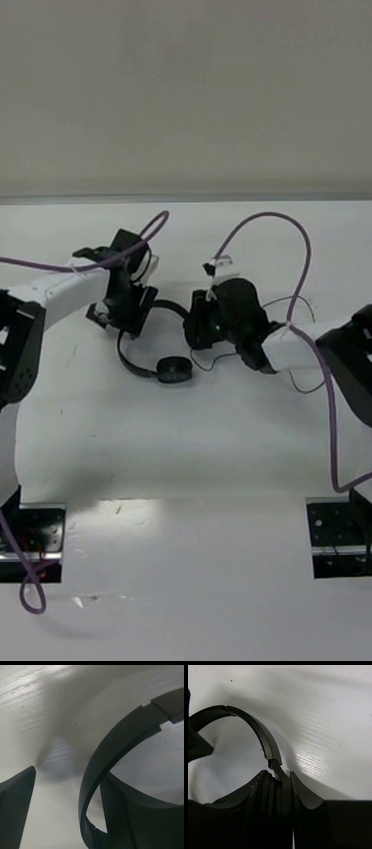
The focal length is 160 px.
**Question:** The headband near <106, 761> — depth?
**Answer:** 0.089 meters

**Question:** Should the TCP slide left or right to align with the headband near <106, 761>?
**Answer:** right

